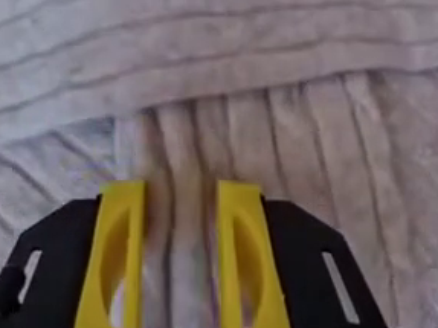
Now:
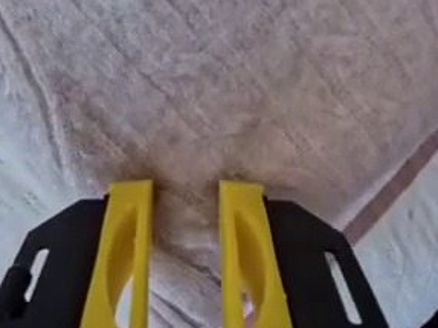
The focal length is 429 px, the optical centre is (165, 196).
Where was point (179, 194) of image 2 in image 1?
out of view
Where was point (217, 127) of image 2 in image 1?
out of view
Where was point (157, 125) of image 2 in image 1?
out of view
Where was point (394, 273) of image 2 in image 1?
out of view
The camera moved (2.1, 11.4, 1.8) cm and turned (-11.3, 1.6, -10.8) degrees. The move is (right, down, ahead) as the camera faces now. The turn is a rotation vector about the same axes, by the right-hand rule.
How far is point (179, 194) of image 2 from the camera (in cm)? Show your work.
Same point in image 1: out of view, so can't triangulate
Depth by eye ≈ 19.2 cm
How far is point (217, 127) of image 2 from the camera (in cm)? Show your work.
Same point in image 1: out of view, so can't triangulate
Depth by eye ≈ 19.0 cm
